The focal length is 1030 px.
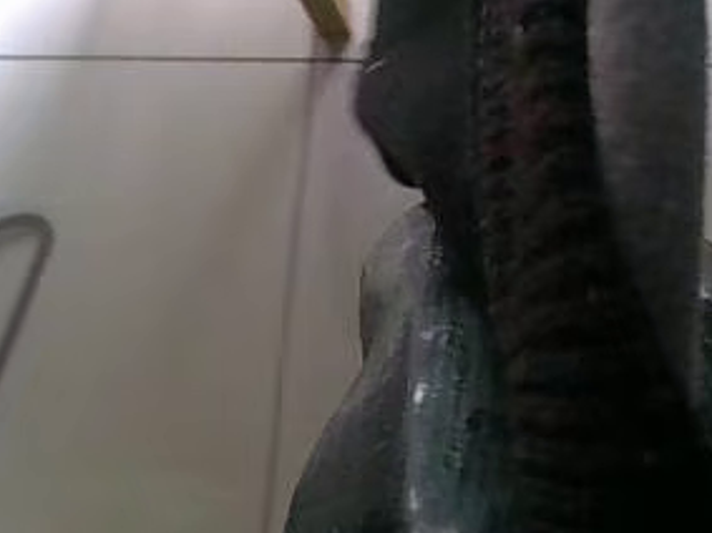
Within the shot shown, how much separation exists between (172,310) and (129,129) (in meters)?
0.17

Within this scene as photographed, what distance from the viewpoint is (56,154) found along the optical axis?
0.92m

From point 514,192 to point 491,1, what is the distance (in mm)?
12

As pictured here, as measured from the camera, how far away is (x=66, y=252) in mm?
905

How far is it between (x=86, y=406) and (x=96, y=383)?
20mm

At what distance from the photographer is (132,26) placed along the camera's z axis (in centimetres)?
92.0

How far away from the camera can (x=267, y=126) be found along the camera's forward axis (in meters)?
0.88

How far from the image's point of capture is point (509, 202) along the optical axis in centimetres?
6.1

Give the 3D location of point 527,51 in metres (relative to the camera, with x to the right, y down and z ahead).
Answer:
(0.010, -0.013, 0.059)

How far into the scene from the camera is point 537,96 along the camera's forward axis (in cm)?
5.9

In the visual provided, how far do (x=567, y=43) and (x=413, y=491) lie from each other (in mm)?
29

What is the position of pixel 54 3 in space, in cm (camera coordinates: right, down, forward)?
(-27.9, -24.4, 94.1)

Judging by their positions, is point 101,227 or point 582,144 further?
point 101,227

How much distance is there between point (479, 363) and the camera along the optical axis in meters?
0.07

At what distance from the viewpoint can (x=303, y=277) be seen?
0.86 metres

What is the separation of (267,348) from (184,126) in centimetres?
20.8

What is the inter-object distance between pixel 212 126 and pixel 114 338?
197 millimetres

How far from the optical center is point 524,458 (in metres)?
0.06

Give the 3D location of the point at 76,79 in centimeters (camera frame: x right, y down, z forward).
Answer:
(-25.2, -17.0, 92.5)
